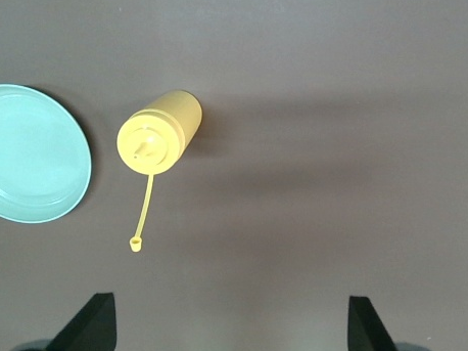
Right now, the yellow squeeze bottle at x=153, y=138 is 9.7 inches from the gripper tips.
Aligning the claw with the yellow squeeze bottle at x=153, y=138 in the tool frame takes 3.6 inches to the left and 2.2 inches up.
